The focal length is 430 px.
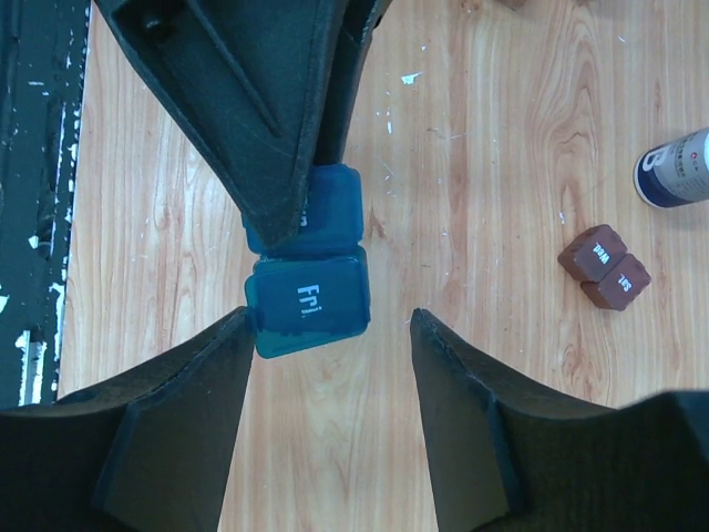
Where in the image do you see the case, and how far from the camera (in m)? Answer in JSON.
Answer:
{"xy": [308, 290], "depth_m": 0.145}

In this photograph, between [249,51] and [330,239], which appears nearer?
[249,51]

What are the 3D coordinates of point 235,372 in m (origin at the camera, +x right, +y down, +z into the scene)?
(-0.034, 0.032, 0.125)

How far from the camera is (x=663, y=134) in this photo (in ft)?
1.172

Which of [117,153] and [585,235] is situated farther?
[585,235]

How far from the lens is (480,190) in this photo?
0.327 metres

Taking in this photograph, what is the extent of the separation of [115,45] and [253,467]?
30.0 cm

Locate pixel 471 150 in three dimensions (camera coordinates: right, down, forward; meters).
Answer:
(0.092, -0.086, 0.328)

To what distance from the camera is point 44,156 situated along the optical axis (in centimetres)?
27.9

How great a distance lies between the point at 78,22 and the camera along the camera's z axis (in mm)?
288

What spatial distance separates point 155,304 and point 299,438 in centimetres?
13.2

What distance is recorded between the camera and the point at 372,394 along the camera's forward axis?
30.2cm

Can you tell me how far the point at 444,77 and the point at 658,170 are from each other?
178 mm

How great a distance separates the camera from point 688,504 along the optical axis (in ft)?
0.112

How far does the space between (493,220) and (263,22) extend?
0.817 ft

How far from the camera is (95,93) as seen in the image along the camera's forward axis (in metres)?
0.287

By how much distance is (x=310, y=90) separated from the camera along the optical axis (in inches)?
4.84

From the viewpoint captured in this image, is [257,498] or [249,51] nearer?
[249,51]
